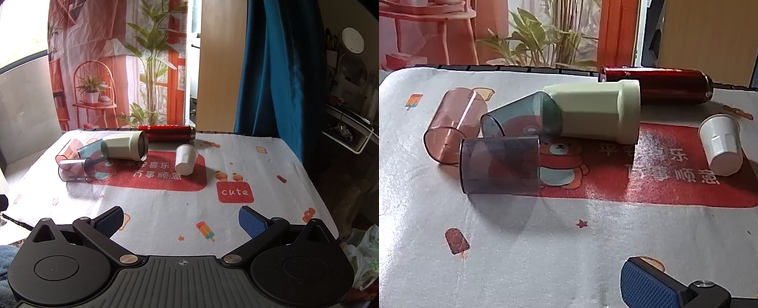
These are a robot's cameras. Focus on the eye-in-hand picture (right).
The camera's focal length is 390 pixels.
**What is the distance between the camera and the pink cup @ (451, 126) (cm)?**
I'd say 46.2 cm.

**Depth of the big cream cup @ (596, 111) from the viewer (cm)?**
The depth is 51.0 cm.

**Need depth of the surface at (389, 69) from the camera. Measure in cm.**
It's about 131.8 cm away.

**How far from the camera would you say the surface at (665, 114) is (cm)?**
63.1 cm.

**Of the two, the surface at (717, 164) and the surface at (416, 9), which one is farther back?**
The surface at (416, 9), I'd say.

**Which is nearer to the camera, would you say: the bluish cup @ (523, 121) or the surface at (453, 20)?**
Going with the bluish cup @ (523, 121).

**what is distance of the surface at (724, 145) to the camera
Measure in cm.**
49.9 cm from the camera.

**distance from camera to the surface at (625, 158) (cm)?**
It's roughly 53.4 cm from the lens.

